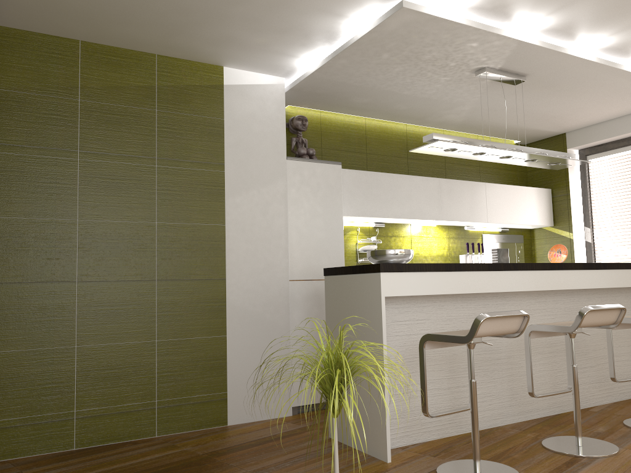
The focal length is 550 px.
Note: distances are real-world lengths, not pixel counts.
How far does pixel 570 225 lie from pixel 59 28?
5.33 m

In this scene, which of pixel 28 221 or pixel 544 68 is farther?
pixel 544 68

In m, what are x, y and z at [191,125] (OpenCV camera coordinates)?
(-0.93, -0.84, 4.12)

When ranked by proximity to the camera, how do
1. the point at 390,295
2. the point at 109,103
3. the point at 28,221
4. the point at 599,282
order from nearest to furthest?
the point at 390,295
the point at 28,221
the point at 109,103
the point at 599,282

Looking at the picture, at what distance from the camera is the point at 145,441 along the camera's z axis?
367cm

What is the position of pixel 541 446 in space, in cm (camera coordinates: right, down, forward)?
(137, 128, 333)

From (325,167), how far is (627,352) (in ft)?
9.86

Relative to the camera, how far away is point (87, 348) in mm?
3626

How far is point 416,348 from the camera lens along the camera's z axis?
3.53 meters

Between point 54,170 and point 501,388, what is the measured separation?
342cm

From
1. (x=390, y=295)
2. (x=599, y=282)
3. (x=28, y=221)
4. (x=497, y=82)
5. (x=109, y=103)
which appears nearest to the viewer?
(x=390, y=295)

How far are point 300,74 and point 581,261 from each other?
3841 millimetres

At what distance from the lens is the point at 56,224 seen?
142 inches

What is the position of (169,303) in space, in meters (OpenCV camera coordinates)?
(-1.05, 0.48, 3.92)

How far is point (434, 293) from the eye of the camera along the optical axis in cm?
339

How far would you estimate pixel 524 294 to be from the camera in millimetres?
4081

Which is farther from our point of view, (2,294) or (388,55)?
(388,55)

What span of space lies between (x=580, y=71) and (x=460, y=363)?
100 inches

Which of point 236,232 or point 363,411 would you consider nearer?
point 363,411

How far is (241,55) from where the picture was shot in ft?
13.4

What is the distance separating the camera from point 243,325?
4175 millimetres

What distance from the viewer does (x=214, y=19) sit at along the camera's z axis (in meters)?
3.54

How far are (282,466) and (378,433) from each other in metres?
0.58
